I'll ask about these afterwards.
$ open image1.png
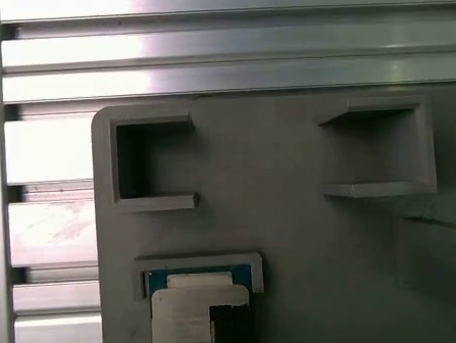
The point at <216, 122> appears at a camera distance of 19.3 cm.
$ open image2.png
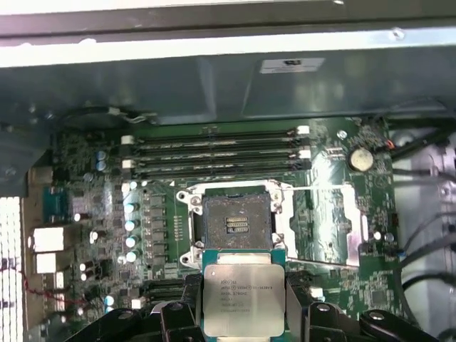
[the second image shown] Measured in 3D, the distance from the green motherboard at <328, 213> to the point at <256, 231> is 6.6 cm.
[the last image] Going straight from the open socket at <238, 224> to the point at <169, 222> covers 6.0 cm.
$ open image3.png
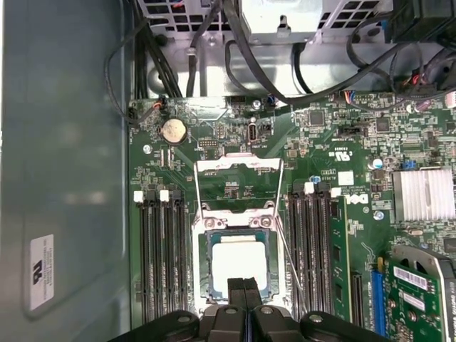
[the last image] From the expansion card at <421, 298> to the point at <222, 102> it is 20.3 cm.
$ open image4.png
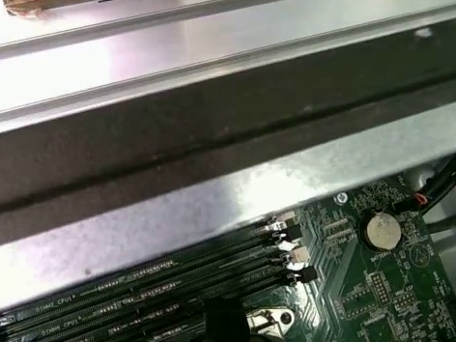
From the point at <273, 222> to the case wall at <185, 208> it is 15.0 cm.
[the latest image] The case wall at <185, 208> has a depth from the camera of 4.4 cm.
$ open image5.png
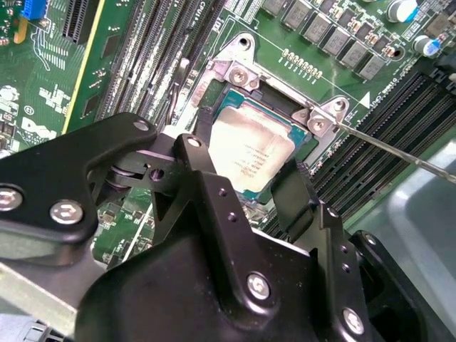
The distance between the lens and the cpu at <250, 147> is 14.7 cm.
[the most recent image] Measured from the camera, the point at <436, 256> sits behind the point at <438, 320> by 4.3 cm.
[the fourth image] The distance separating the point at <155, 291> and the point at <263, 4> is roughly 19.2 cm.
